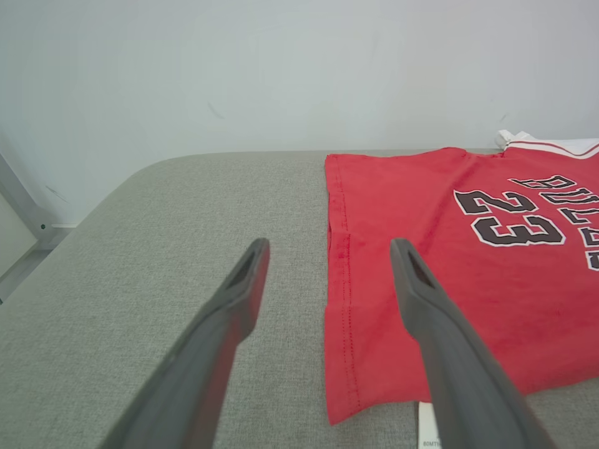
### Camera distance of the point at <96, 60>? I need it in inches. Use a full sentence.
In this image, the depth of the point at <96, 60> is roughly 22 inches.

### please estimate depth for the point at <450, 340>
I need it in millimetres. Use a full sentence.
The distance from the camera to the point at <450, 340> is 65 millimetres.

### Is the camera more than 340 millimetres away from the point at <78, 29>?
yes

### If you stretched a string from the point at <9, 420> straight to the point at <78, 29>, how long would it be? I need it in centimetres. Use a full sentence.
From the point at <9, 420> to the point at <78, 29> it is 62 centimetres.

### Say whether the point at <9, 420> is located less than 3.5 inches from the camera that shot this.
no

